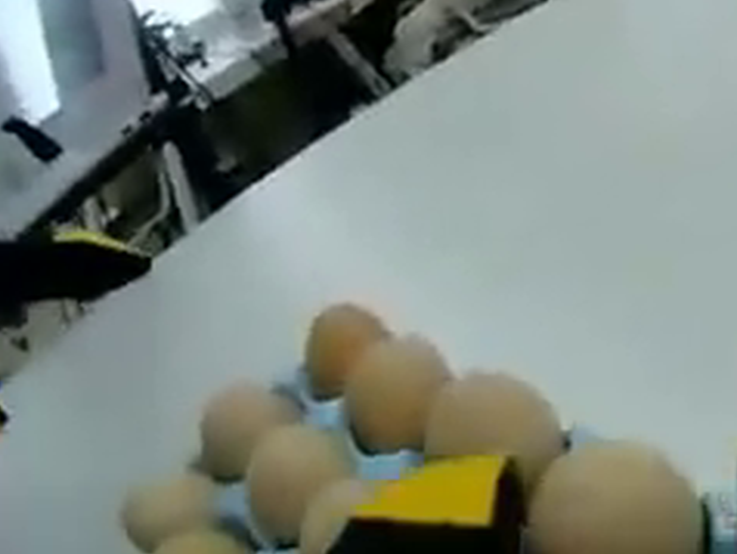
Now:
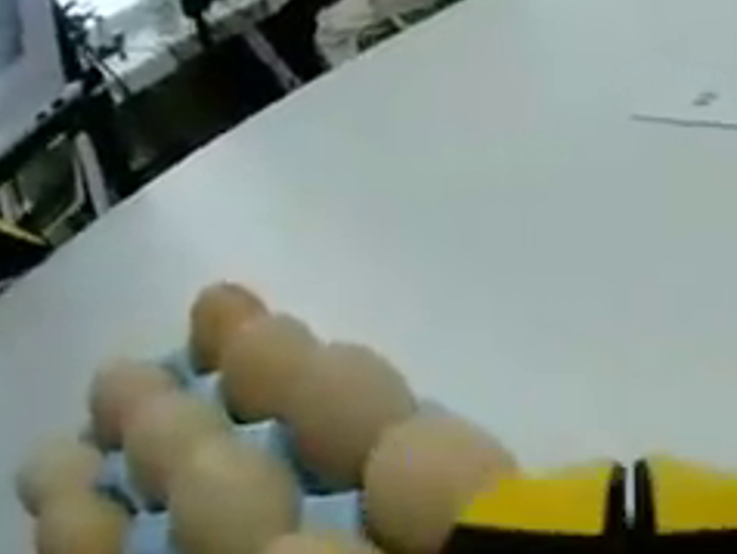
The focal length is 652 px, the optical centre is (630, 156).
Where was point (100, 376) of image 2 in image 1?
[212, 401]
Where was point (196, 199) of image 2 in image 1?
[296, 207]
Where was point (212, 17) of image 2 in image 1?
[293, 20]
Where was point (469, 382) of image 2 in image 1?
[605, 396]
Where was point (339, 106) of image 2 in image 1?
[438, 108]
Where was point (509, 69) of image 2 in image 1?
[613, 66]
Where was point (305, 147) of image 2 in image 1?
[407, 150]
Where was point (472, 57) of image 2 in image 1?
[572, 54]
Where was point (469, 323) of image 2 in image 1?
[600, 334]
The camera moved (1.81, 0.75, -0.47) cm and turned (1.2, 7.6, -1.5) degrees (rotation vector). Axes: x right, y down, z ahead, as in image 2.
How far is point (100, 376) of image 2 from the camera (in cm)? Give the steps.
Match in image 1: (212, 401)
Lens distortion: too large to triangulate
Depth ≈ 17.8 cm
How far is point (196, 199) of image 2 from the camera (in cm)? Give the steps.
Match in image 1: (296, 207)
Lens distortion: too large to triangulate
Depth ≈ 43.9 cm
